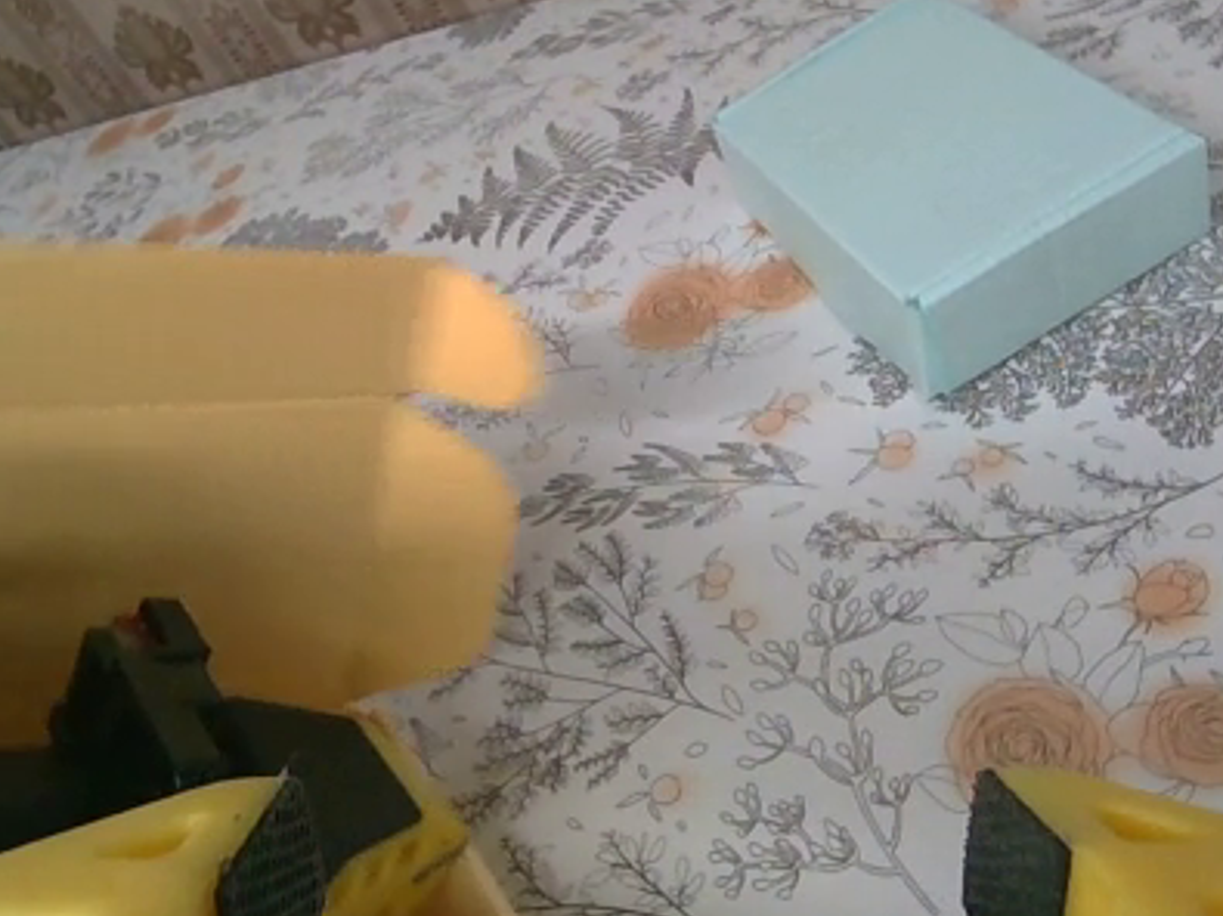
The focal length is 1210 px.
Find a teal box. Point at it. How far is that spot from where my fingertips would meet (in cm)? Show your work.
Where the fingertips would meet: at (643, 827), depth ≈ 9.3 cm
Teal box: at (967, 190), depth ≈ 38.3 cm
Forward = object depth - fingertip depth = 38.3 - 9.3 = 29.0 cm
Right of the fingertips ≈ 10.6 cm
Down from the fingertips ≈ -9.2 cm
Straight-line distance = √(forward² + right² + down²) = √(29.0² + 10.6² + (-9.2)²) = 32.2 cm
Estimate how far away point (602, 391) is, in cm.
45.4
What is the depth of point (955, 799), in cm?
30.0
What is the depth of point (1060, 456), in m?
0.355
